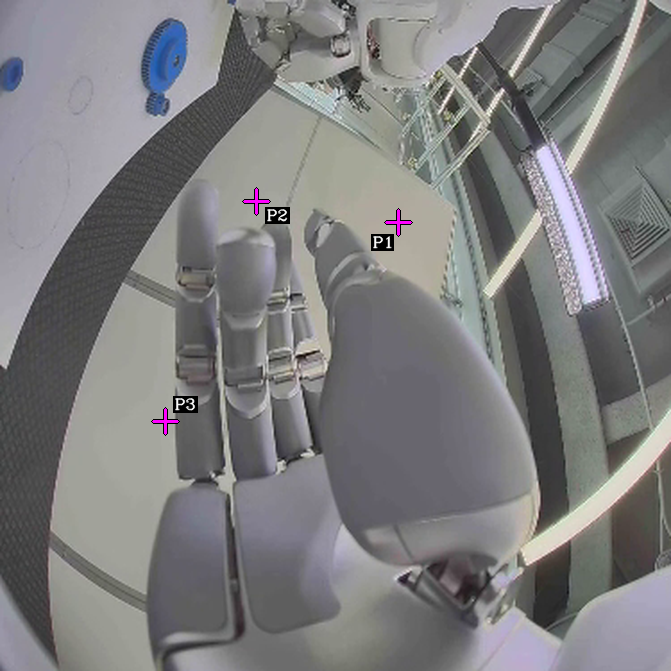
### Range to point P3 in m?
0.800 m

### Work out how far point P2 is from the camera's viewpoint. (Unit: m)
1.099 m

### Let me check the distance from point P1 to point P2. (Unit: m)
0.741 m

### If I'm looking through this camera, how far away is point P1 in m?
1.202 m

